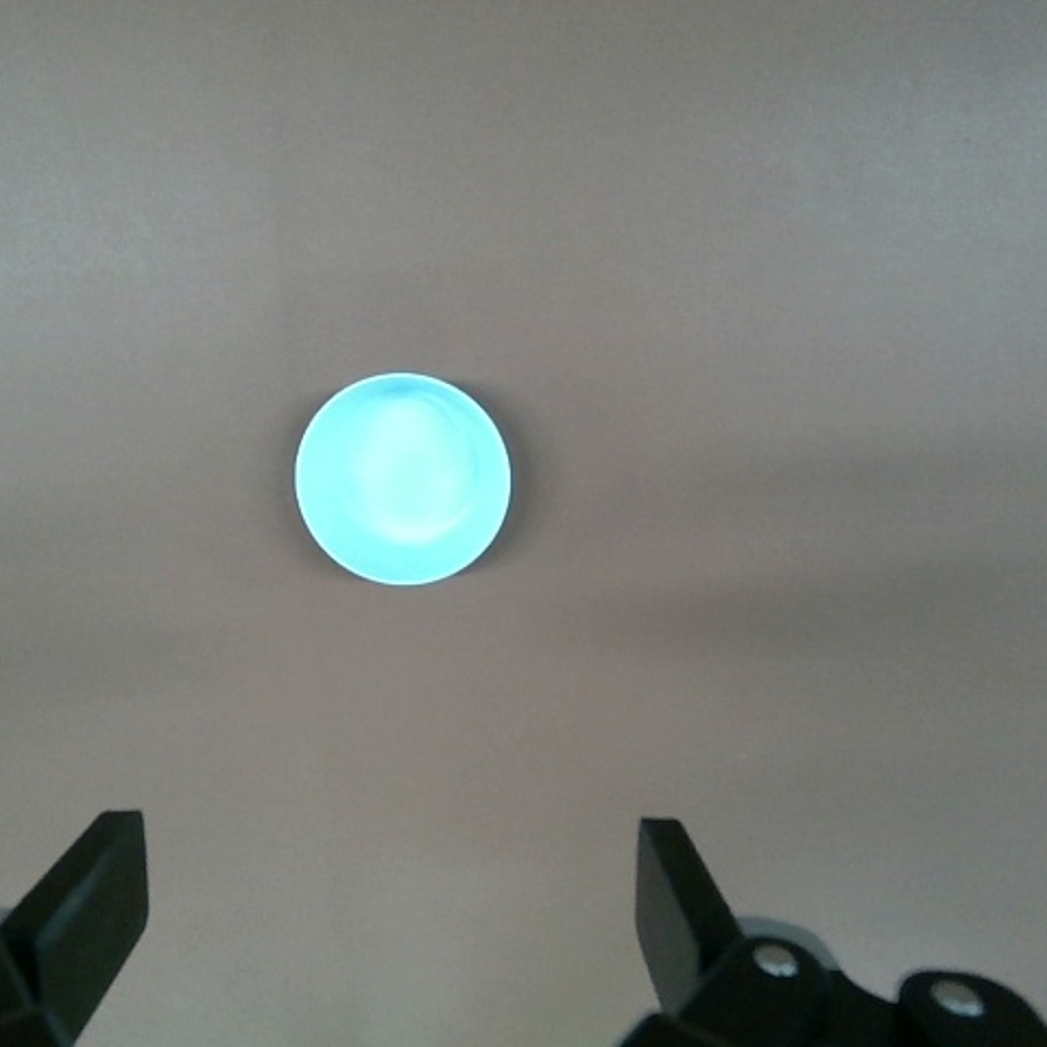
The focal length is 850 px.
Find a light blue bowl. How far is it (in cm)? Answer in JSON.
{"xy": [404, 483], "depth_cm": 51.3}
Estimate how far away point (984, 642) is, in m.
0.529
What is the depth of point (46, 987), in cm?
11.4
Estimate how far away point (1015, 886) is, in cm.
57.2
